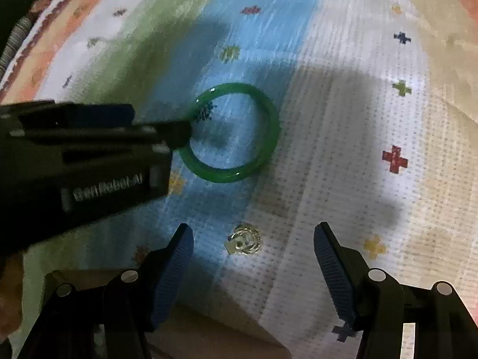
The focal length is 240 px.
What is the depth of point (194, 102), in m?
0.176
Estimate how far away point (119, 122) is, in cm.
14.8
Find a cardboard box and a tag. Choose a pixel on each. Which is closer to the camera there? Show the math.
Cardboard box: pixel (227, 354), depth ≈ 9.4 cm
Tag: pixel (244, 242), depth ≈ 14.3 cm
Depths: 9.4 < 14.3
Closer: cardboard box
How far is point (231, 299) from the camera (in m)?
0.136
